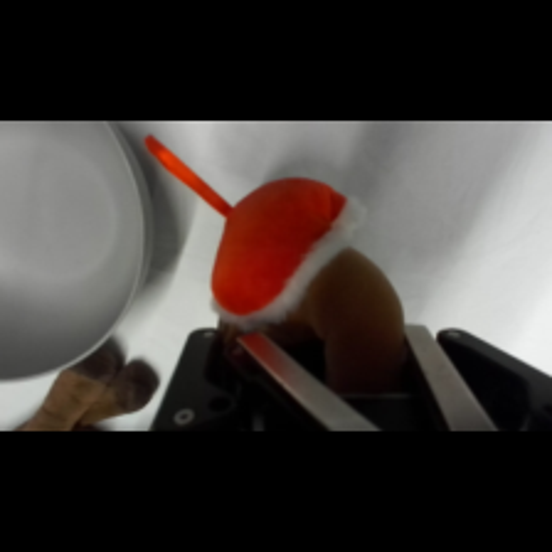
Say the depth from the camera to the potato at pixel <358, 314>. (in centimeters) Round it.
Depth: 11 cm.

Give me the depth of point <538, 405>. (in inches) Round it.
Looks like 3 in.

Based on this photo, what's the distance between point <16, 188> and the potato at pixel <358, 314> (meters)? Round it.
Roughly 0.22 m in a straight line.

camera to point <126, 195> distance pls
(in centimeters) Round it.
Depth: 19 cm.

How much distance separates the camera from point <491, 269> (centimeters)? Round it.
Close to 22 cm.

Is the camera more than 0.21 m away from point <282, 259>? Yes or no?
No.

